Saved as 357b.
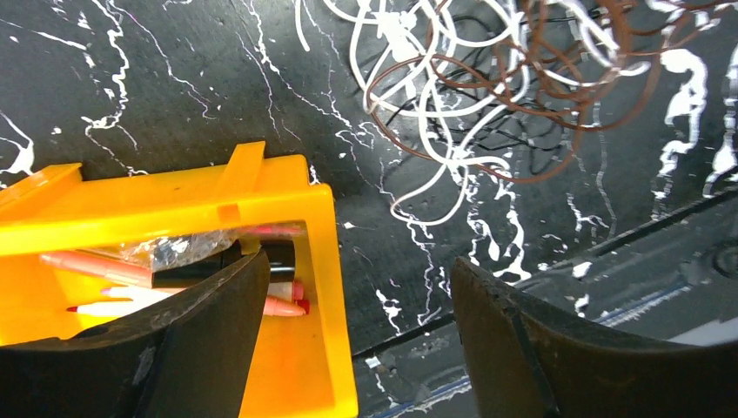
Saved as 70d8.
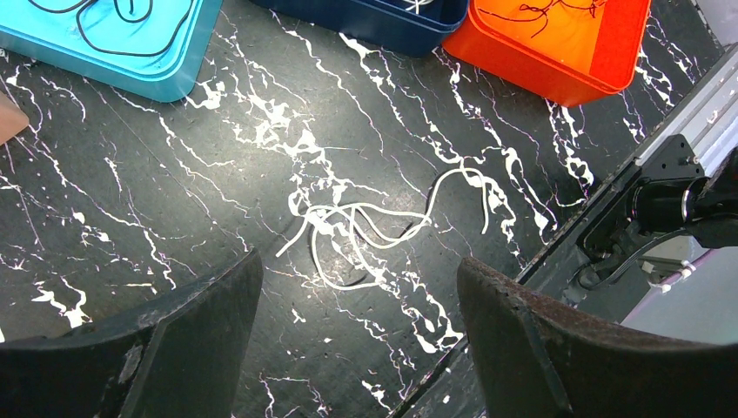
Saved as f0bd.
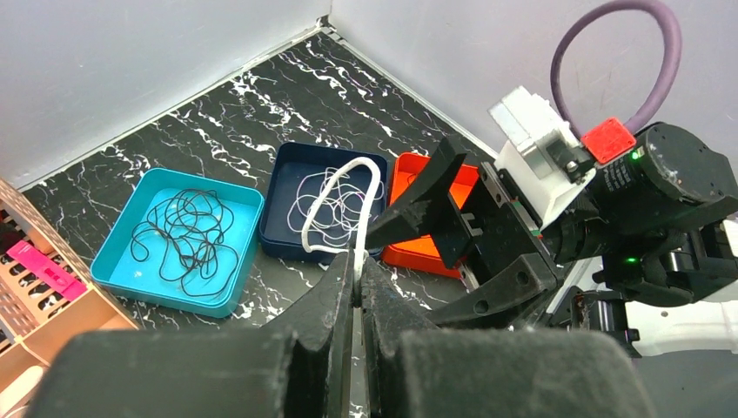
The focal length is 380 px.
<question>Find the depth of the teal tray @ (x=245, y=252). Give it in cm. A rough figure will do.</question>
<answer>52 centimeters</answer>
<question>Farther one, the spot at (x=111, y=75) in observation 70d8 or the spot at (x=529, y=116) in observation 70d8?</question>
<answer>the spot at (x=529, y=116) in observation 70d8</answer>
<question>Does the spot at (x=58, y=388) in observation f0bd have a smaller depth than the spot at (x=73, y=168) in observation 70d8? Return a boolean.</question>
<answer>true</answer>
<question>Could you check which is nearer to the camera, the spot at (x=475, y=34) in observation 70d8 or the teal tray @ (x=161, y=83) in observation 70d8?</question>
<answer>the teal tray @ (x=161, y=83) in observation 70d8</answer>
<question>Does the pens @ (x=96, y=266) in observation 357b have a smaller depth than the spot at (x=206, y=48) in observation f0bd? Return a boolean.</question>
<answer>true</answer>
